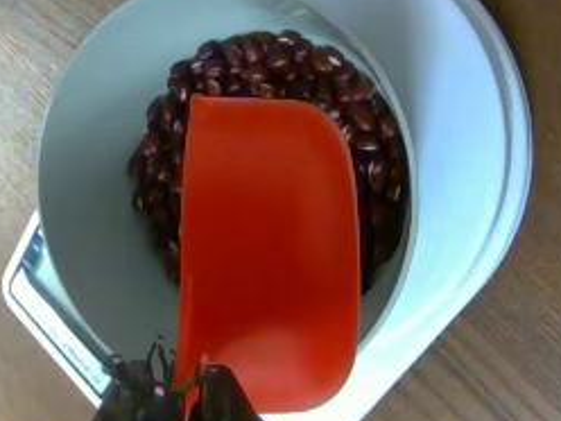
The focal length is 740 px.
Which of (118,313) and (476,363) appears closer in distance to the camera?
(118,313)

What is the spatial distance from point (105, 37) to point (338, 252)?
0.13 metres

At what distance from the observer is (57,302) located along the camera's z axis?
0.32 m

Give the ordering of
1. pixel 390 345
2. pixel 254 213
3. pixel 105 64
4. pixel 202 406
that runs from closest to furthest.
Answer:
pixel 202 406
pixel 254 213
pixel 105 64
pixel 390 345

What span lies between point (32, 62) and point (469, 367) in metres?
0.23

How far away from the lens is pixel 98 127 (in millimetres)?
239

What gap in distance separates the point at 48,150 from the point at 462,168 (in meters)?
0.13

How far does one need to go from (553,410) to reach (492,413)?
19 mm

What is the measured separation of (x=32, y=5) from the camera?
0.33 meters

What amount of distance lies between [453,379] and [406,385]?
0.056 feet

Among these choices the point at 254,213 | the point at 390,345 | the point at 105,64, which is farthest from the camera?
the point at 390,345

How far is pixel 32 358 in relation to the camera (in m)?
0.35

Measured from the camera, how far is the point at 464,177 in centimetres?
22.3

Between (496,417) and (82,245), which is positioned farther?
(496,417)

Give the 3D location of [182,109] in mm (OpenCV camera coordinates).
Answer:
(-34, -34, 245)

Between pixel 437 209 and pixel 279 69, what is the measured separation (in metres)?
0.06

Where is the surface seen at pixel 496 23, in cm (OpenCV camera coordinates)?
(7.2, -6.3, 25.1)

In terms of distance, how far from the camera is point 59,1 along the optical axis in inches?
12.55

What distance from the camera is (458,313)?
0.883ft

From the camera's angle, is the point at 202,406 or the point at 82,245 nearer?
the point at 202,406

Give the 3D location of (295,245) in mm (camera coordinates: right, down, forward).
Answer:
(2, 5, 119)

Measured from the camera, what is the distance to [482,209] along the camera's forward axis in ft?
0.74

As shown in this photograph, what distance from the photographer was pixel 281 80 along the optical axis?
230 mm
